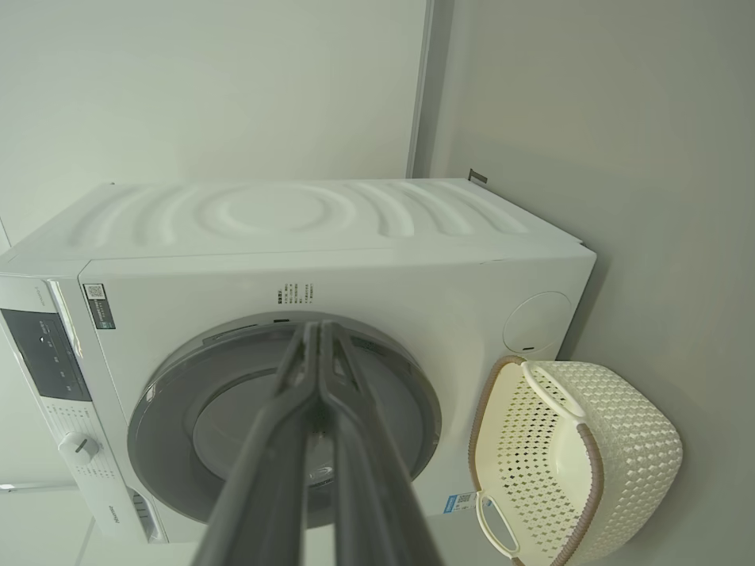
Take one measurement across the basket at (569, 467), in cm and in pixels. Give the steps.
Actual span ~ 29.3 cm
Edge pixels: (469, 458), (673, 478)
Span in the image = sqrt((673 - 469)**2 + (478 - 458)**2) = 205 px
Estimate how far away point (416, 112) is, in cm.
100.1
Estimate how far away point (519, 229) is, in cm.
59.8
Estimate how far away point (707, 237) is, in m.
0.405
